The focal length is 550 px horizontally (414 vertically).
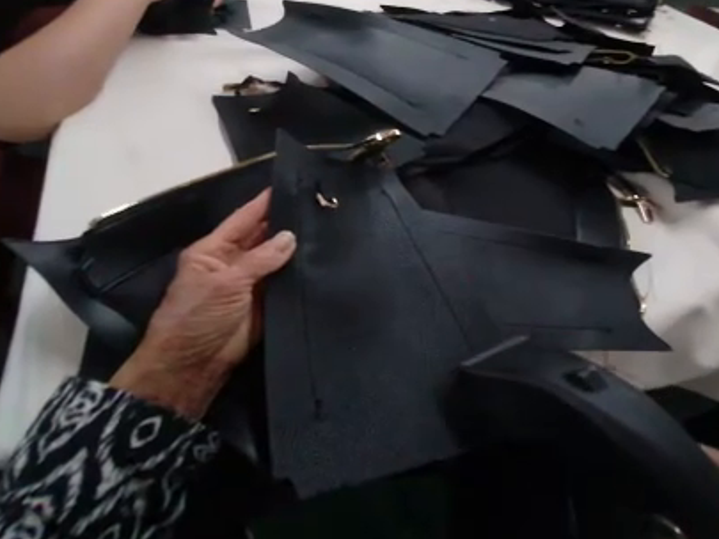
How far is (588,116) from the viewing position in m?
0.47

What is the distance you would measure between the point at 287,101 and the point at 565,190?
1.029 ft

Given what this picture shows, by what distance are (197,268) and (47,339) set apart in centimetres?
12.4

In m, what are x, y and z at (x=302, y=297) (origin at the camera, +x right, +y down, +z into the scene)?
(-0.032, 0.019, 0.339)

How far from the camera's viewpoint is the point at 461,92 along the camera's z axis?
0.48 metres

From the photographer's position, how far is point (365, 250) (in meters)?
0.37

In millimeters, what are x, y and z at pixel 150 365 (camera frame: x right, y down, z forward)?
(-102, 59, 306)

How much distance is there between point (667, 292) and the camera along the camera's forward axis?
18.27 inches

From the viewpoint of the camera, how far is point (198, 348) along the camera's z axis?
31.3cm

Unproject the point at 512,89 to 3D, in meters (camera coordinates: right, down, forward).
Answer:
(0.149, -0.230, 0.492)

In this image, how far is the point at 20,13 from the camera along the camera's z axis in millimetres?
619

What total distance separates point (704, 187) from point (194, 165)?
1.582ft

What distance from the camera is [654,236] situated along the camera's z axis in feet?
1.63

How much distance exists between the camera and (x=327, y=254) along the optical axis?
358 mm

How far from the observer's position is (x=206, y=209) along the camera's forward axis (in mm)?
390

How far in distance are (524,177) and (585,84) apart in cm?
14.7

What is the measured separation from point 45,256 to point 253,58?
0.45 meters

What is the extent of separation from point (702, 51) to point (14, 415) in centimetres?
118.1
